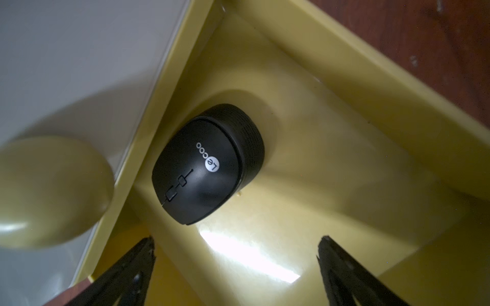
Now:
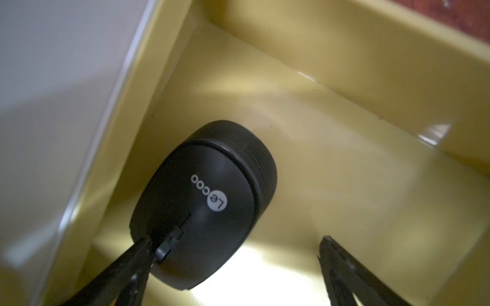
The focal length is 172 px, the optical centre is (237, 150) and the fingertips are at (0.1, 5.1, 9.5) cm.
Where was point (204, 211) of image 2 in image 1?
[202, 169]
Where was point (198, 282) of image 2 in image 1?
[195, 220]
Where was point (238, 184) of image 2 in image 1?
[229, 155]
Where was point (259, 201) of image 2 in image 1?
[243, 169]
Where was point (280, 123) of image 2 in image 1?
[280, 112]
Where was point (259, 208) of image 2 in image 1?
[243, 175]
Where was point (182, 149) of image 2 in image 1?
[192, 122]
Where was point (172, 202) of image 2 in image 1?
[181, 160]
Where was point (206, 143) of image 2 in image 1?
[210, 120]
